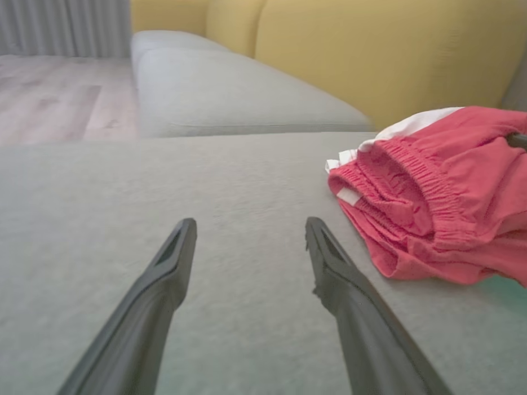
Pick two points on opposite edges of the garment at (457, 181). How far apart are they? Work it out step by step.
Actual span ≈ 15.1 cm
Edge pixels: (418, 113), (515, 280)
Apparent span = sqrt((515 - 418)^2 + (280 - 113)^2) = 193 px
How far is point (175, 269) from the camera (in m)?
0.08
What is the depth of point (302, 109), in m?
0.64
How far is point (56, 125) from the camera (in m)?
1.29
